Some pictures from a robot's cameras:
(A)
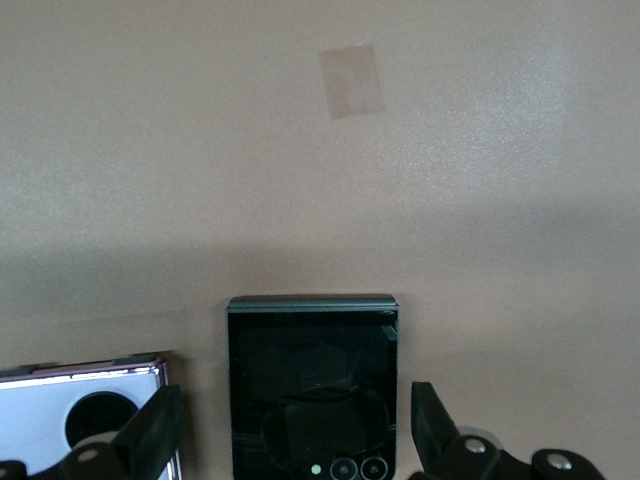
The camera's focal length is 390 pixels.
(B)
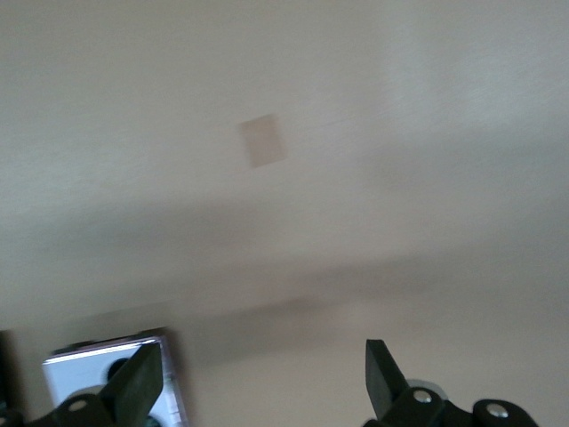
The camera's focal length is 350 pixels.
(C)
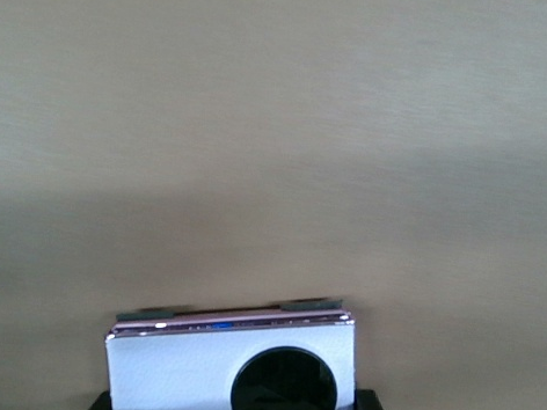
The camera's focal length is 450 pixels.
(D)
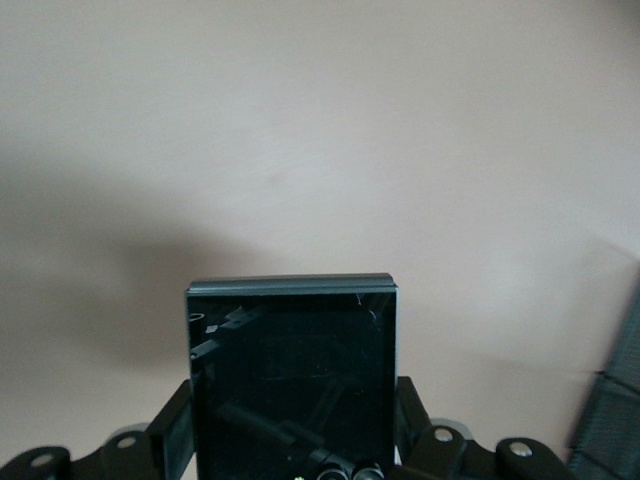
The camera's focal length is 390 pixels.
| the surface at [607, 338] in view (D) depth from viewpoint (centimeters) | 41.4 |
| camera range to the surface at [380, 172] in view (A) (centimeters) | 17.0 |
